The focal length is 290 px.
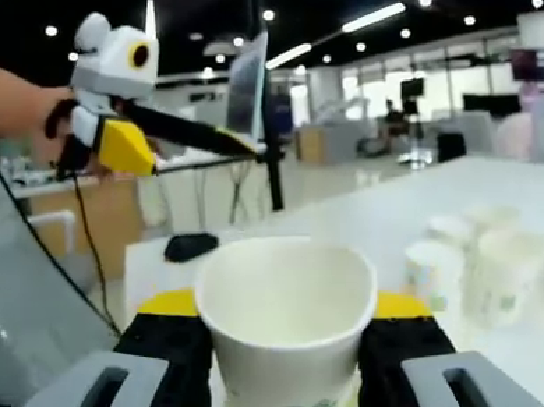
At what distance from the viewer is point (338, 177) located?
4.723 meters

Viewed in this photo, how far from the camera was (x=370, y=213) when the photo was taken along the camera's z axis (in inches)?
23.03

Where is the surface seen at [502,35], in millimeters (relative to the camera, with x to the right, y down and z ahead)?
(4259, -2894, 3514)

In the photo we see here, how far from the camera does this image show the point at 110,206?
167.2 centimetres

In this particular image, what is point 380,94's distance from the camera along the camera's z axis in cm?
538.0

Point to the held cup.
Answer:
(285, 340)

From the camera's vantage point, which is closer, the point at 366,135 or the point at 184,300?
the point at 184,300

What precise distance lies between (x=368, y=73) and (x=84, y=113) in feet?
19.913

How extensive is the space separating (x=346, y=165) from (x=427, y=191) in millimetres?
4989

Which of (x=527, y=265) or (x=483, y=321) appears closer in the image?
(x=527, y=265)

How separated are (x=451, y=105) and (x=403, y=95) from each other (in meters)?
1.488

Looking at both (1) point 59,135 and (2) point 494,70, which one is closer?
(1) point 59,135

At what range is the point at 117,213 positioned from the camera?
170.0cm

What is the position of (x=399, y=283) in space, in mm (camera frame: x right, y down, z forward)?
(154, 103, 332)

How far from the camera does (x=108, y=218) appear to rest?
166.9 centimetres

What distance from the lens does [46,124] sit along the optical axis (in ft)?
0.677

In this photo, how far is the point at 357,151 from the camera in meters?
5.683

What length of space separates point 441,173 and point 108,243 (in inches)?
72.08
